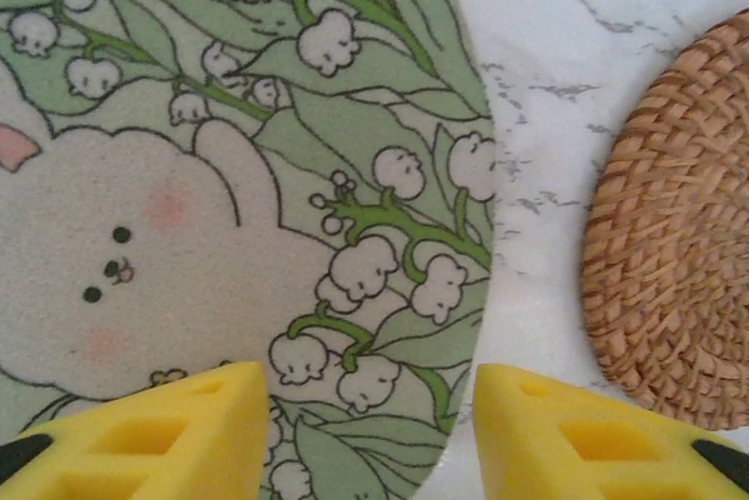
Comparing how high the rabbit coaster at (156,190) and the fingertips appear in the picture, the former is higher.
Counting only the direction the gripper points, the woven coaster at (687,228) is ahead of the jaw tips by 3 cm.
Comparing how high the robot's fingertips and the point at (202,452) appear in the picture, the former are higher.
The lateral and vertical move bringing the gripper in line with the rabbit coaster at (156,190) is 4 cm to the left and 4 cm up.
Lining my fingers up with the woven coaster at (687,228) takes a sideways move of 7 cm to the right.
